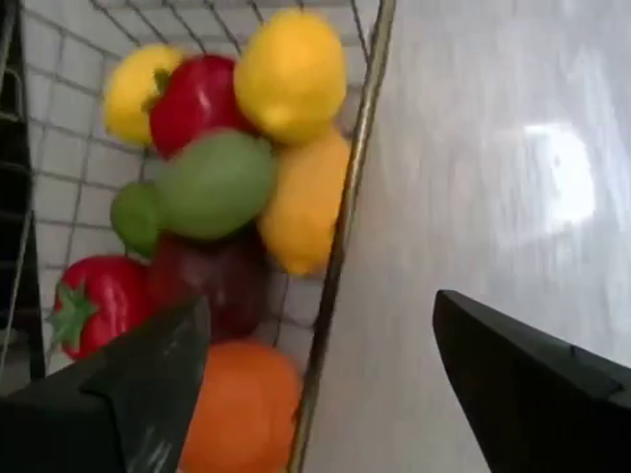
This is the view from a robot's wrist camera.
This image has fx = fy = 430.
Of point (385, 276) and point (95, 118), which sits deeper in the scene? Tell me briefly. Of the pair point (385, 276) and point (95, 118), the one farther out is point (95, 118).
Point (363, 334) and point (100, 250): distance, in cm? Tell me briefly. The segment joining point (363, 334) and point (100, 250) has a length of 20.5 centimetres.
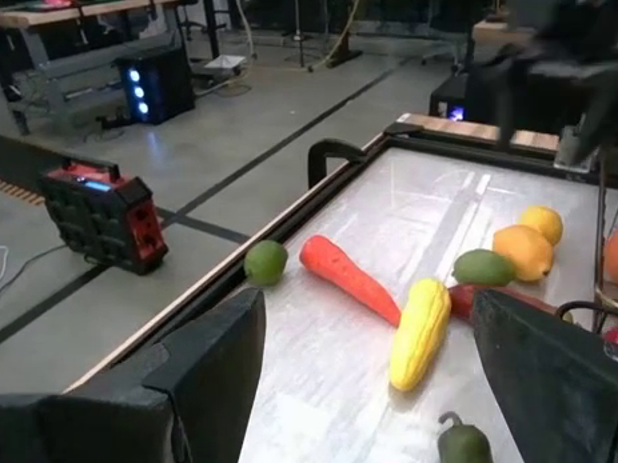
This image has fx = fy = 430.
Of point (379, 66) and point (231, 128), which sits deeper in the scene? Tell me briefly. Of the pair point (379, 66) and point (231, 128), the one farther out is point (379, 66).
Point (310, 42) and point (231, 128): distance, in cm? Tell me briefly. The segment joining point (310, 42) and point (231, 128) has a length of 251.3 centimetres.
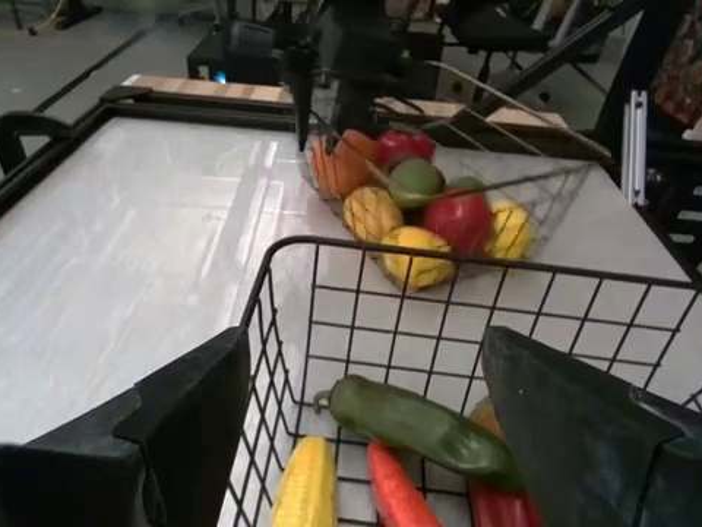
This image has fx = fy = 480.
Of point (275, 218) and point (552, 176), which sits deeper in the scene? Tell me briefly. Of the pair point (275, 218) and point (552, 176), the one farther out is point (552, 176).
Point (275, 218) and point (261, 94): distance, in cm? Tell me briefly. The segment joining point (275, 218) and point (261, 94) has a length of 37.0 centimetres.
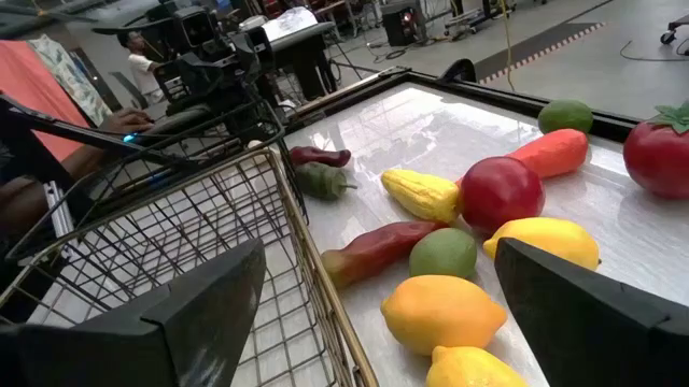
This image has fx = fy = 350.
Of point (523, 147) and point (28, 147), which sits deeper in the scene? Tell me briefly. Of the pair point (523, 147) and point (28, 147), the one farther out is point (28, 147).
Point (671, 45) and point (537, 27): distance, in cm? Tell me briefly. The segment joining point (671, 45) and point (537, 27) has a length of 143.5 centimetres.
